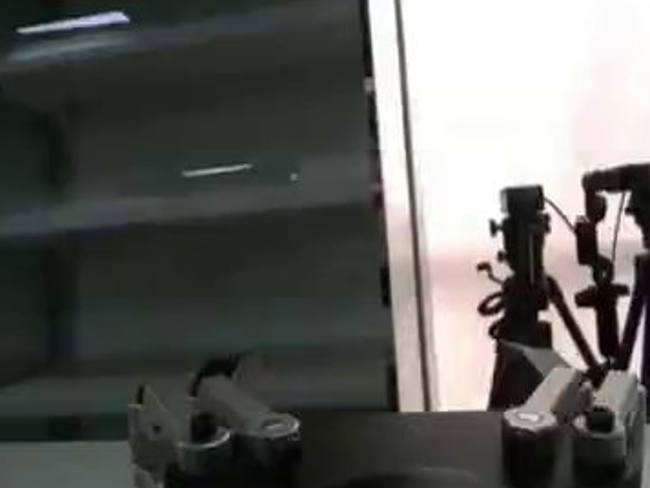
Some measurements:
Depth reading at the spot at pixel (439, 126)? Give it in metres.
Answer:
1.55 meters
Estimate how far from the lens the spot at pixel (268, 283) is. Give it in metres.
Answer:
1.50 meters
Calculate the distance from the spot at pixel (359, 141) to the spot at pixel (268, 283). Give it in metres.
Answer:
0.41 meters
Give the depth of the spot at pixel (303, 379) relative to the camera. Give it in metres.
Answer:
1.16 meters
In this picture, how far from the camera is the spot at pixel (193, 121)? Give it in metres.
Answer:
1.58 meters
camera to the spot at pixel (359, 141) distance pls
Give it in metres.
Answer:
1.48 meters
What is the depth value of the spot at pixel (206, 183)? Give it in metres.
Answer:
1.57 meters
